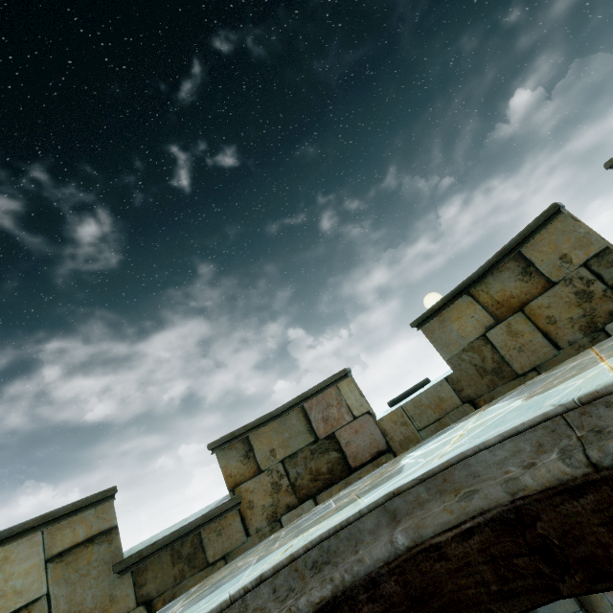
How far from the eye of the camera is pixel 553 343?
3588 millimetres

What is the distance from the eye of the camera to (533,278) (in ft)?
12.0

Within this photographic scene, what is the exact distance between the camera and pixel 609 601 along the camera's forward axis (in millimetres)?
3166

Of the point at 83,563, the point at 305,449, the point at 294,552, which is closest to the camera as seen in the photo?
the point at 294,552

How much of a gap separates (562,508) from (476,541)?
445 mm

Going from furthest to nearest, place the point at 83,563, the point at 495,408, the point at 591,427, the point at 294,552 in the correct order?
the point at 83,563
the point at 495,408
the point at 294,552
the point at 591,427

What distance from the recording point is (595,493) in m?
1.32

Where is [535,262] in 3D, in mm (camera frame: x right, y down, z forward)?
(2722, -517, 3637)

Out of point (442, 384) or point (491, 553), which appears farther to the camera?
point (442, 384)

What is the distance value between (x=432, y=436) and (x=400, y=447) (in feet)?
1.56

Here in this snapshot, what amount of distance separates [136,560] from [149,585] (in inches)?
12.2

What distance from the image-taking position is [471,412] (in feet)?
13.3

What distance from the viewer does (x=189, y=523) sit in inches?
154

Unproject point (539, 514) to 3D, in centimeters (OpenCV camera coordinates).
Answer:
(110, 98, 144)

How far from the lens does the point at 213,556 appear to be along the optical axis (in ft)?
12.6

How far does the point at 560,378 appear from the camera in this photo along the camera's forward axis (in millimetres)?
2551

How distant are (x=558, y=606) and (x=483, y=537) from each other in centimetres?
322

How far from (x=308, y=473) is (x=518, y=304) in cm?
363

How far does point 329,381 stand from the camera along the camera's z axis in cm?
484

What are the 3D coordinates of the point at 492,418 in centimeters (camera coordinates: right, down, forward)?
(162, 97, 266)

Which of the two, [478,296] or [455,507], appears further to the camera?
[478,296]

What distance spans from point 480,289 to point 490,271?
0.87ft

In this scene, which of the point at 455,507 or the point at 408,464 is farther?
the point at 408,464
